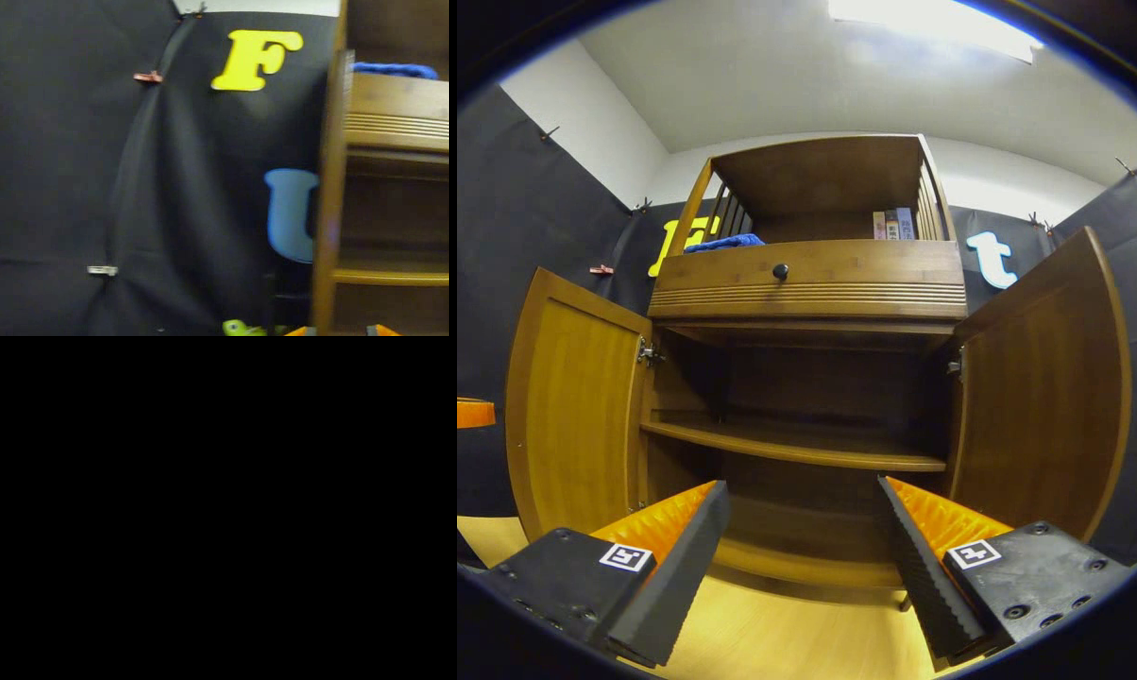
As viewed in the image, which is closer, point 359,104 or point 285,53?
point 359,104

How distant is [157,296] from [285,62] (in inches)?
39.75

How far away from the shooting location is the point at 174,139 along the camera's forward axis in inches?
39.65

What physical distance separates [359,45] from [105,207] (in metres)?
1.011

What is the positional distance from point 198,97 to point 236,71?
0.168m

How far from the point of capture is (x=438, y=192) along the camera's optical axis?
640mm

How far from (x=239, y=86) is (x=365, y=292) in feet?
2.777

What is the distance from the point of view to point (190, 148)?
0.988 meters

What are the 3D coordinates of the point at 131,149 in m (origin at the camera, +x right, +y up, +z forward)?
(-0.326, 0.072, 0.997)

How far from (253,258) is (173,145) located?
485mm

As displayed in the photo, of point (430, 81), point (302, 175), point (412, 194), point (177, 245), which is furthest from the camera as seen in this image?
point (177, 245)

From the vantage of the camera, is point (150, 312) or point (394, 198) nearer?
point (394, 198)

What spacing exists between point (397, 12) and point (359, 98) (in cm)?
48.9

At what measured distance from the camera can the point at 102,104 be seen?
86.2 centimetres

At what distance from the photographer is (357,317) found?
2.265 feet

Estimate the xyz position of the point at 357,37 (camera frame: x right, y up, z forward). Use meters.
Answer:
(0.387, 0.497, 0.825)

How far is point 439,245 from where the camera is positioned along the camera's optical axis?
0.613 meters

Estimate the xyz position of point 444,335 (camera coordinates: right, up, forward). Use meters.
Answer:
(0.576, -0.559, 0.550)

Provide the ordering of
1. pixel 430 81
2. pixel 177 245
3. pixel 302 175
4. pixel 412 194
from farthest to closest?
1. pixel 177 245
2. pixel 302 175
3. pixel 412 194
4. pixel 430 81

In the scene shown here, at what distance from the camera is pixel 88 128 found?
82.3cm

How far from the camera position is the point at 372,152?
0.429 metres

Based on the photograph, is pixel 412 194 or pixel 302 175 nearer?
pixel 412 194

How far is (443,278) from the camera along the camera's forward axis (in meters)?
0.335
